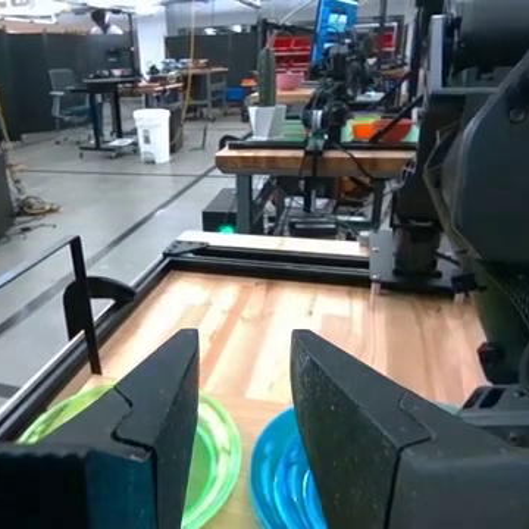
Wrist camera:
- Tell me the along-axis distance from the gripper's tips to the green plate at [215, 454]. (in inches)
- 7.1in
- Where's the cyan-blue plate at [284, 494] relative to the claw, left or right?
- Right
- How much does the wrist need to advance for the fingertips to be even with the cyan-blue plate at [284, 494]? (in inches)
- 5.7in
- If I want the fingers aimed exactly at the green plate at [215, 454], how do I shift them without going forward? (in inches)
- Left: 0.2in, then down: 7.4in
